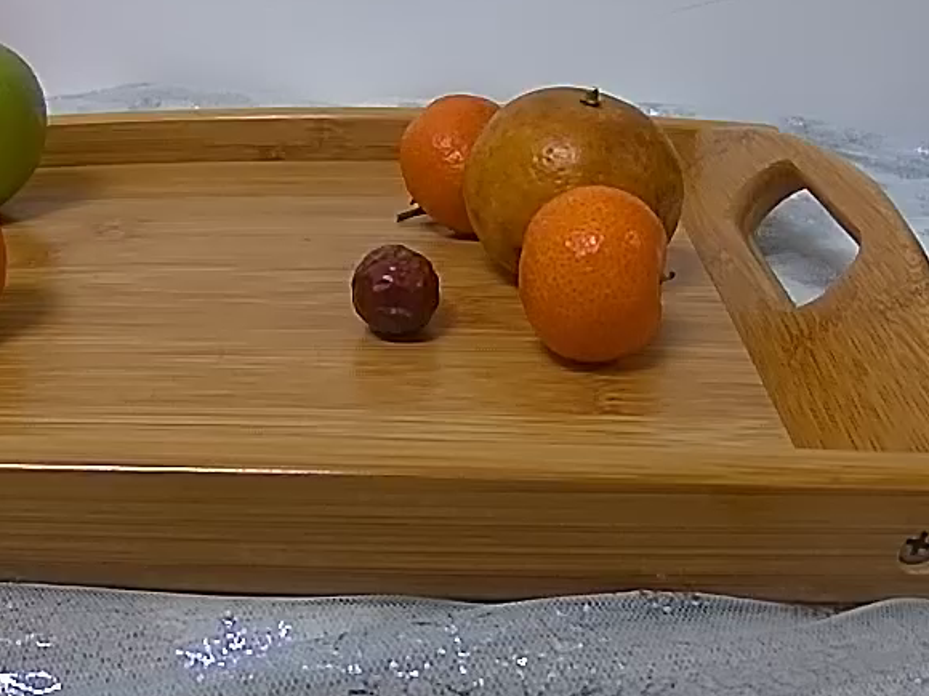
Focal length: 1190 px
Input: Can you estimate how wide the small mandarin at pixel (591, 279) actually is? Round it.
Output: roughly 3 cm
Input: What's the distance from my viewpoint to the wooden tray at pixel (172, 402)? Round it.
Output: 24 cm or so.
